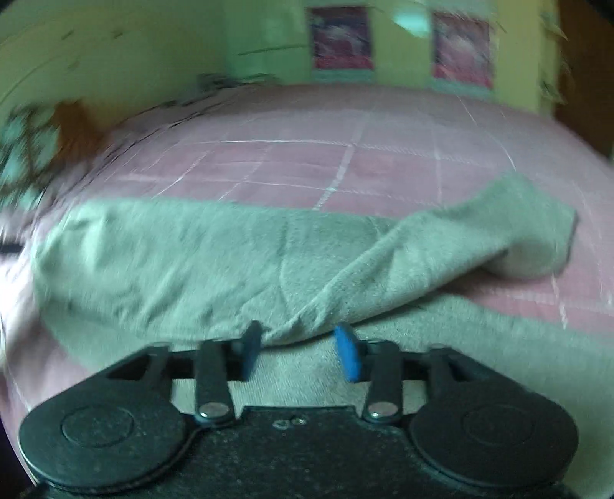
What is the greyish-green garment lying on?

A pink checked bed

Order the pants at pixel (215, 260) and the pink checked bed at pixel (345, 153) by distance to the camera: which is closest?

pants

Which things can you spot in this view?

A greyish-green garment, a pink checked bedcover, two posters on the wall, a patterned item at the left and a black gripper.

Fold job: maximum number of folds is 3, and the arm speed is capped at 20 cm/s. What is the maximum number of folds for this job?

The maximum is 3 folds.

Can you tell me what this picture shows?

A black gripper is held in front of a folded greyish-green garment spread on a bed in a room with yellow-green walls.

